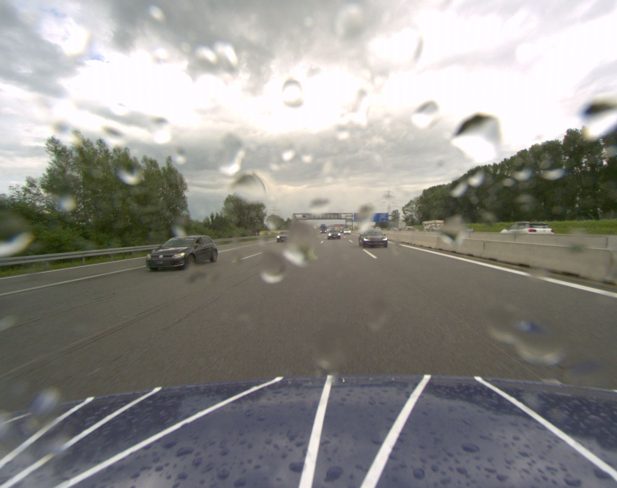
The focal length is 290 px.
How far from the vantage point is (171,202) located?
29.6 metres

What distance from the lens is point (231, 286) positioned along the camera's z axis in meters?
9.15

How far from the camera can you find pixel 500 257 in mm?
11317

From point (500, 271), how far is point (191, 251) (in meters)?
12.4

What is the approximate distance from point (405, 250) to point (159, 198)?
2116cm

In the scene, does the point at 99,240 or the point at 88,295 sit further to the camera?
the point at 99,240

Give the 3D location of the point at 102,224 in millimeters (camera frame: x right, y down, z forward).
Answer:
(-15267, -1545, 22923)

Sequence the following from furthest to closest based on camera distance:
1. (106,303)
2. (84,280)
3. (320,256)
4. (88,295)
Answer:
(320,256), (84,280), (88,295), (106,303)

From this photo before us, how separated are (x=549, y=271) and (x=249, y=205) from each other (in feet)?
174

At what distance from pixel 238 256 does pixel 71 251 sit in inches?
378

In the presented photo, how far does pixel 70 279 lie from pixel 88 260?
1020 cm

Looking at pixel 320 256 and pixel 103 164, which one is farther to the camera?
pixel 103 164

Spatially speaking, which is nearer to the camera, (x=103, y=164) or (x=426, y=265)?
(x=426, y=265)

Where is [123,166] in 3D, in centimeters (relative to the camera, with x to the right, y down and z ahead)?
(-1517, -650, 2502)

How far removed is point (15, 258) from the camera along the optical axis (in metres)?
16.5

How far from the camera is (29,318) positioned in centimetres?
669

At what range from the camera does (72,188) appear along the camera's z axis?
22.6 meters

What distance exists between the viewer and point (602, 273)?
22.3 feet

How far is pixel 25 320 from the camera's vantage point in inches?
257

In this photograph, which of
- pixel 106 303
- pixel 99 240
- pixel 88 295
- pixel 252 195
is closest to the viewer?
pixel 106 303

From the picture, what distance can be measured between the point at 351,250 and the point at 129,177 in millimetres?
19471

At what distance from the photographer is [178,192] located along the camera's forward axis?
105 feet

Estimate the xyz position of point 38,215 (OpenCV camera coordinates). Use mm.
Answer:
(-16783, -1820, 19439)
